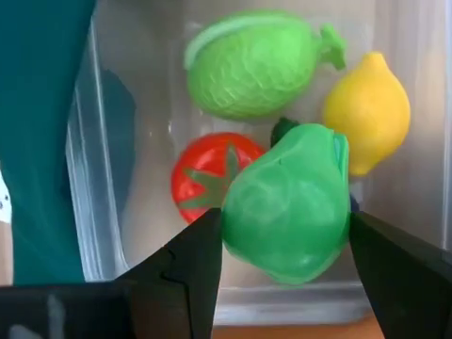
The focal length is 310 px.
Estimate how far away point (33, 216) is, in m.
0.161
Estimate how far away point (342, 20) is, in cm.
17.9
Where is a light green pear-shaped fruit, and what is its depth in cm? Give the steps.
Position in the image: (286, 201)
Edges: (223, 204), (349, 204)
Size in pixels = 349 - 223 = 126 px
Actual size ~ 4.4 cm
Depth = focal length * actual size / size in pixels = 310 * 4.4 / 126 = 10.8 cm
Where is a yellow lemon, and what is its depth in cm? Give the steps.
Position in the image: (368, 112)
Edges: (342, 78), (391, 154)
Size in pixels = sqrt((391 - 342)**2 + (154 - 78)**2) = 90 px
Actual size ~ 4.5 cm
Depth = focal length * actual size / size in pixels = 310 * 4.5 / 90 = 15.5 cm
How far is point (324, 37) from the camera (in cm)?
14.8
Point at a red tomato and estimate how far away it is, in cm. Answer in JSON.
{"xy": [203, 179], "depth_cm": 15.1}
